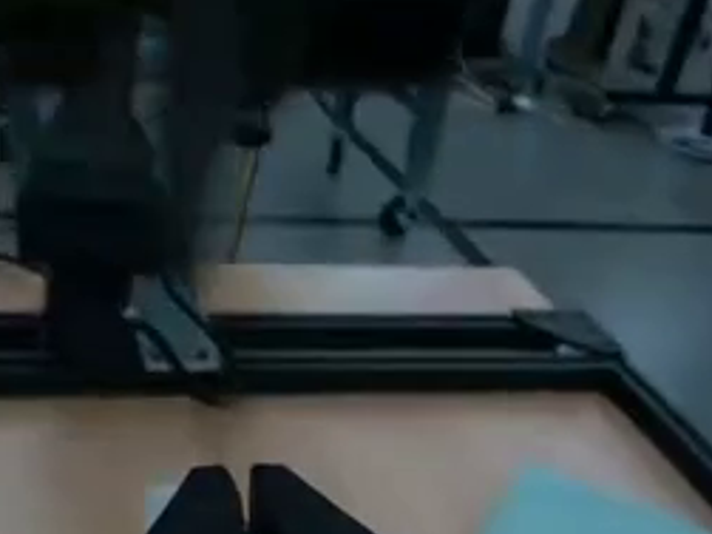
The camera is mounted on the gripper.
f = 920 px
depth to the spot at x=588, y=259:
3.015 m
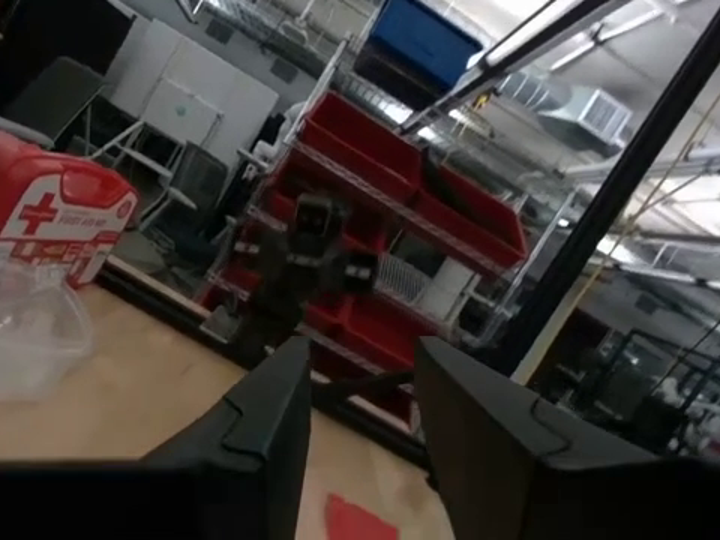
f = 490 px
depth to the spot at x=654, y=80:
3.498 m
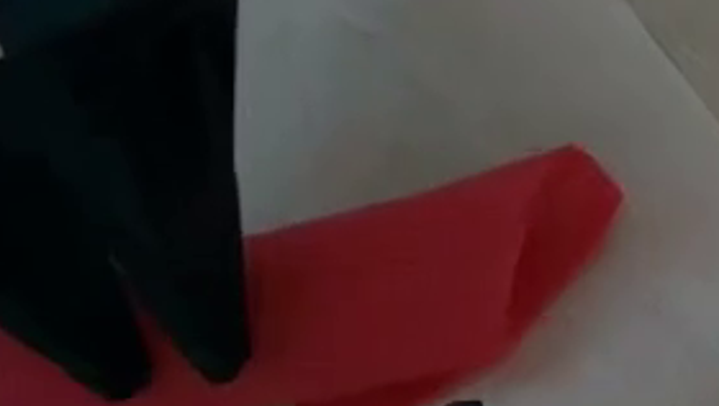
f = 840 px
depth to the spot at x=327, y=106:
0.244 m
